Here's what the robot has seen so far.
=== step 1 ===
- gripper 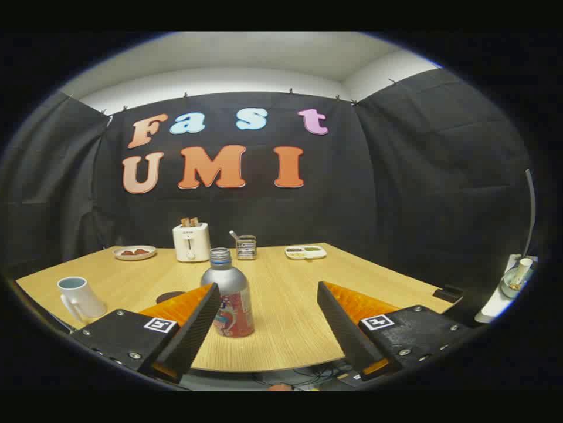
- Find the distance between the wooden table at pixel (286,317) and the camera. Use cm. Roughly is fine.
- 32 cm, roughly.
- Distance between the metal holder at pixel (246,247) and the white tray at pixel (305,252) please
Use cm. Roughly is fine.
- My estimate is 26 cm.
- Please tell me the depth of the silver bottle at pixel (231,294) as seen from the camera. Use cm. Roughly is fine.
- Approximately 22 cm.
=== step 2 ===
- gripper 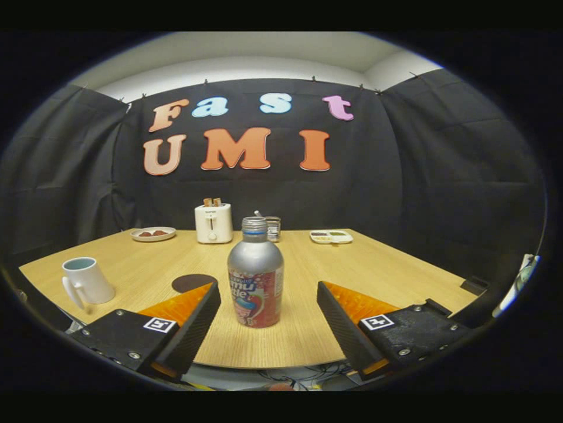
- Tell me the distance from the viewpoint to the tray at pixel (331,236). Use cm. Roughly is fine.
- About 77 cm from the camera.
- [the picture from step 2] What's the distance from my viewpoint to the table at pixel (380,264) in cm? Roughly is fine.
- The camera is 47 cm from the table at pixel (380,264).
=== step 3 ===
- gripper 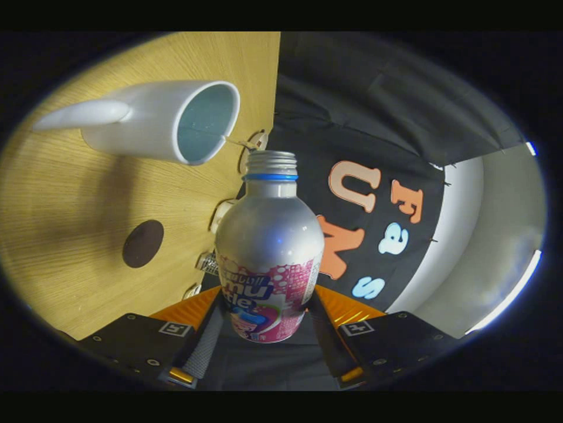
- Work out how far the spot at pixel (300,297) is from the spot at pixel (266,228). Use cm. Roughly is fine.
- It's about 6 cm.
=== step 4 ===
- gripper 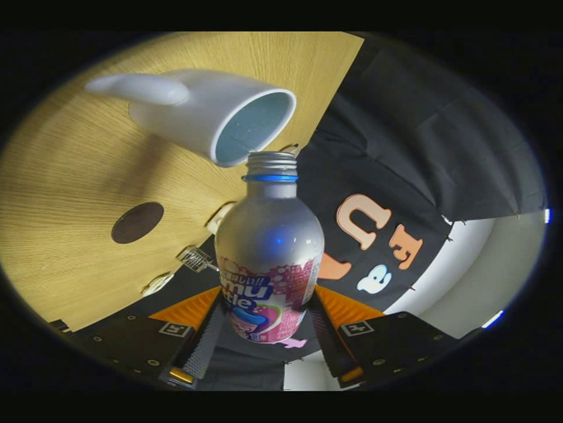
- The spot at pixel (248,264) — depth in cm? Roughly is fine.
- About 9 cm.
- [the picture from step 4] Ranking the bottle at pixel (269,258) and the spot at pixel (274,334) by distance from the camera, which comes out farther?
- The spot at pixel (274,334) is the more distant one.
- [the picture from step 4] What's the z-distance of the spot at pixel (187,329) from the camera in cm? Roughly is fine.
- It's roughly 6 cm from the lens.
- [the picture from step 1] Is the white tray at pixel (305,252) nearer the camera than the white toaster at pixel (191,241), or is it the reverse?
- Should be the white toaster.
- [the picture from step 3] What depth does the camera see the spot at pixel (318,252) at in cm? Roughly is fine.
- 10 cm from the camera.
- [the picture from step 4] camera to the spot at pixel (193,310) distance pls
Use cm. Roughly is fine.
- The spot at pixel (193,310) sits about 9 cm away.
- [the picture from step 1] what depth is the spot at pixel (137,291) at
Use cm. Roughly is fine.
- It's roughly 35 cm from the lens.
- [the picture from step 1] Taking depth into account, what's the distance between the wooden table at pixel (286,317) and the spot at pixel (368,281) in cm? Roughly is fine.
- Somewhere around 29 cm.
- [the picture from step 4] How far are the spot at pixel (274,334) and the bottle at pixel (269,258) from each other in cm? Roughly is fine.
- It's about 8 cm.
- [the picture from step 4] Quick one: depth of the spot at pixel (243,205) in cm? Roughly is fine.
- Roughly 10 cm.
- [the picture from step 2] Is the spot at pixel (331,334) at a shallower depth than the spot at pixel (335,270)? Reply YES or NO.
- YES
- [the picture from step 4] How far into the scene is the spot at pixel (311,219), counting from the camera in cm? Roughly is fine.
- I'd estimate 11 cm.
